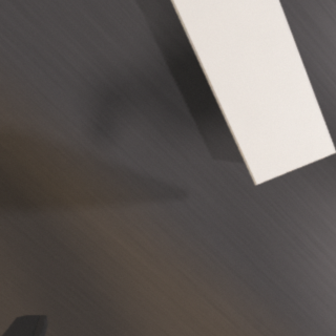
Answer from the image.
In this photo, of the block at (254,74) and pixel (70,207), the one closer to the camera is the block at (254,74).
In this photo, of pixel (272,92) and pixel (150,166), the one closer to the camera is pixel (272,92).
In this photo, of pixel (84,41) and pixel (41,242), the one closer to the camera is pixel (84,41).
Pixel (202,303) appears at a camera distance of 24.4 cm.
The camera sees pixel (124,229) at a depth of 22.8 cm.
As the crow flies, pixel (150,166) to pixel (41,242) is 6.4 cm.
The block at (254,74) lies at a distance from pixel (272,92) of about 0.9 cm.
